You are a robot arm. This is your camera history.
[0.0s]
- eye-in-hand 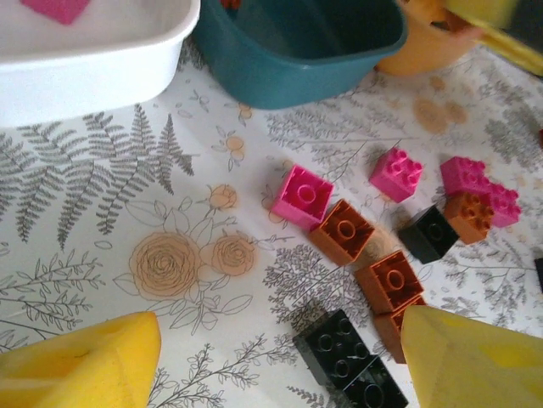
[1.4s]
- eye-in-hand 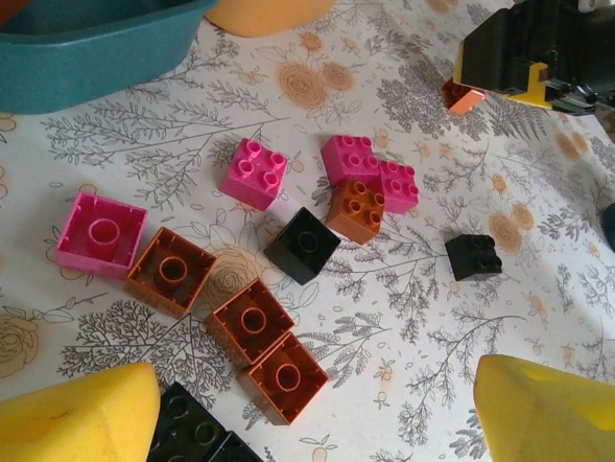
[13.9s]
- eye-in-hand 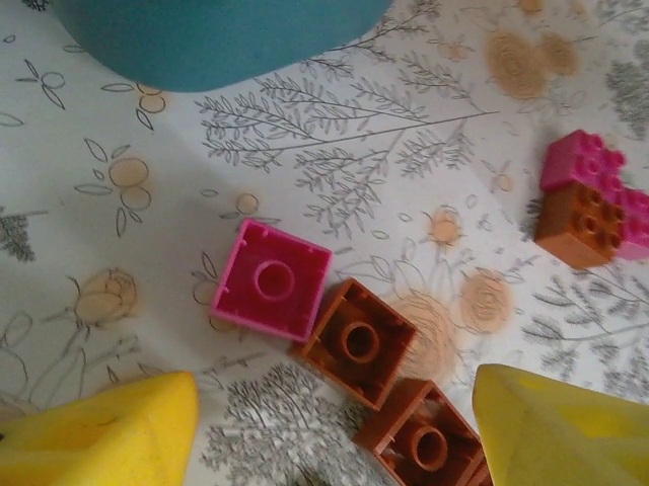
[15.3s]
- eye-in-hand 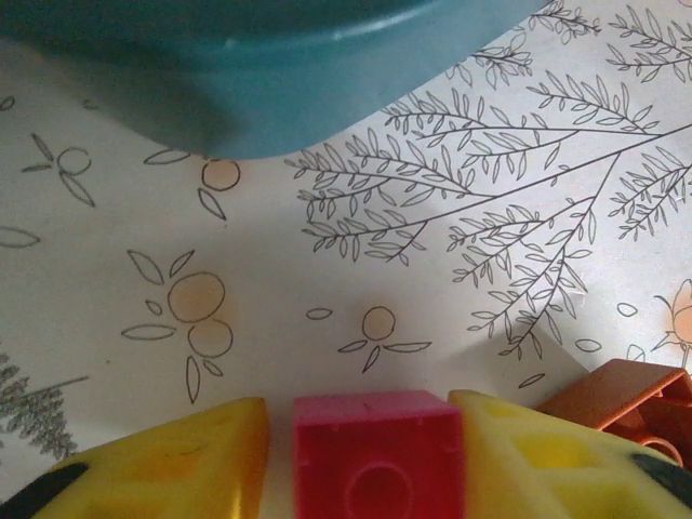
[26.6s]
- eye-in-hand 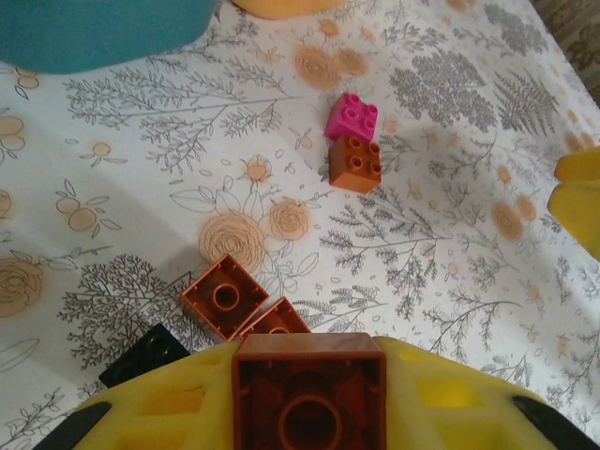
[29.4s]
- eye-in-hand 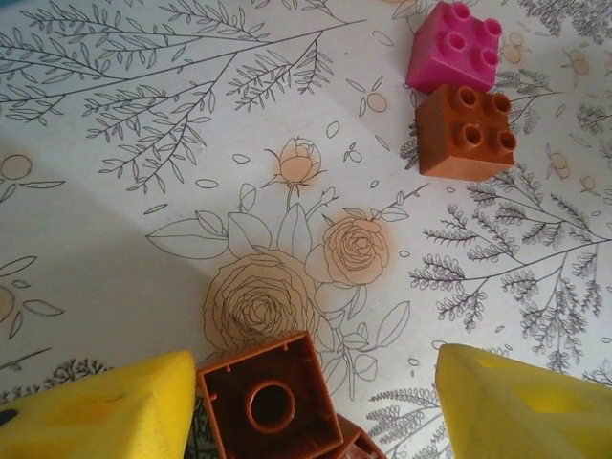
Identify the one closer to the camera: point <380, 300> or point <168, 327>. Between point <380, 300> and point <168, 327>, the one more in the foreground is point <168, 327>.
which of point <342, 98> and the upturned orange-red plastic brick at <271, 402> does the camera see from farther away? Ranking point <342, 98> and the upturned orange-red plastic brick at <271, 402> by depth, the farther comes out as point <342, 98>.
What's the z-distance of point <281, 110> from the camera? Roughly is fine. The distance between the lens and point <281, 110> is 6 inches.
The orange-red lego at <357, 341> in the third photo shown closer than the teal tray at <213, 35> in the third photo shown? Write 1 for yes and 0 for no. 0
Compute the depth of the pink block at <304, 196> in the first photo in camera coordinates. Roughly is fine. Seen from the camera, the pink block at <304, 196> in the first photo lies at a depth of 9 inches.
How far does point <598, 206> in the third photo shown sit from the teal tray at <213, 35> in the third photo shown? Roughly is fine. Measured in 3D, the distance from the teal tray at <213, 35> in the third photo shown to point <598, 206> in the third photo shown is 7 inches.
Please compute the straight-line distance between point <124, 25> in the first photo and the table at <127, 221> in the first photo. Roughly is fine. Point <124, 25> in the first photo and the table at <127, 221> in the first photo are 6 inches apart.
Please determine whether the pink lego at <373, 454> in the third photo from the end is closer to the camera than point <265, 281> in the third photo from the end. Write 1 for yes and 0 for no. 1
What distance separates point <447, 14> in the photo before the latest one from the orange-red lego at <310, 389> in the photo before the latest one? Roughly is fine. The distance from point <447, 14> in the photo before the latest one to the orange-red lego at <310, 389> in the photo before the latest one is 19 inches.
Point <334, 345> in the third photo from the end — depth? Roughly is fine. From where the picture was taken, point <334, 345> in the third photo from the end is about 4 inches away.
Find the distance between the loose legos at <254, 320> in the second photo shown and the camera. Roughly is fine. Seen from the camera, the loose legos at <254, 320> in the second photo shown lies at a depth of 8 inches.
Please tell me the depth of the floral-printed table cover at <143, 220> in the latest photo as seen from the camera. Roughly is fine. The depth of the floral-printed table cover at <143, 220> in the latest photo is 5 inches.
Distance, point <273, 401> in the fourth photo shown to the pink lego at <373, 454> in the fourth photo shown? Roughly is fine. distance from point <273, 401> in the fourth photo shown to the pink lego at <373, 454> in the fourth photo shown is roughly 1 inch
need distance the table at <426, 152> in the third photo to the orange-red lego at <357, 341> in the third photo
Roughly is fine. distance from the table at <426, 152> in the third photo to the orange-red lego at <357, 341> in the third photo is roughly 4 inches
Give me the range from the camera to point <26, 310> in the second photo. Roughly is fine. The camera sees point <26, 310> in the second photo at a depth of 7 inches.
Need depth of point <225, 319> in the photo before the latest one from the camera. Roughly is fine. Point <225, 319> in the photo before the latest one appears at a camera distance of 7 inches.
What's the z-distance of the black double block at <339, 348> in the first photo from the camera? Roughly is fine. In camera coordinates, the black double block at <339, 348> in the first photo has a depth of 7 inches.
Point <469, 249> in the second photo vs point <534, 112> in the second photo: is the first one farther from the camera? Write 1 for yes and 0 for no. 0
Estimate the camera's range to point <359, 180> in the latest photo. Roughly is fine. Seen from the camera, point <359, 180> in the latest photo lies at a depth of 6 inches.
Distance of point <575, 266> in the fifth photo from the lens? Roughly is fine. Point <575, 266> in the fifth photo lies at roughly 14 inches from the camera.
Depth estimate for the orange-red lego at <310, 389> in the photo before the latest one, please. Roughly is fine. The orange-red lego at <310, 389> in the photo before the latest one sits 3 inches from the camera.
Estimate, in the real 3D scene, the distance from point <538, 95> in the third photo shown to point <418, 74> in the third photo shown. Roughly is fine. Point <418, 74> in the third photo shown lies at a distance from point <538, 95> in the third photo shown of about 3 inches.
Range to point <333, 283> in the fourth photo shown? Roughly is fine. By my estimate, point <333, 283> in the fourth photo shown is 4 inches from the camera.
